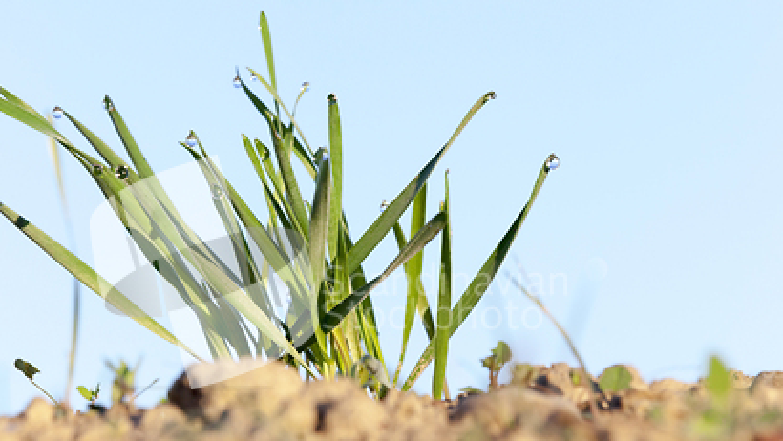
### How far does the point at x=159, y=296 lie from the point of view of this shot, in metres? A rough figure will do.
about 0.21 m

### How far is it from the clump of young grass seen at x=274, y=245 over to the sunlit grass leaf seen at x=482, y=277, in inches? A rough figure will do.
about 2 in

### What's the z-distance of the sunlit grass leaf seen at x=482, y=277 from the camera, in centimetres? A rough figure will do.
about 21 cm

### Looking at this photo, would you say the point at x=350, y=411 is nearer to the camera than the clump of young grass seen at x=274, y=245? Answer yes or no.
yes

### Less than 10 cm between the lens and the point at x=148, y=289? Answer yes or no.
no

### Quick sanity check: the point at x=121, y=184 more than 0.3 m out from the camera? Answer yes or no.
no

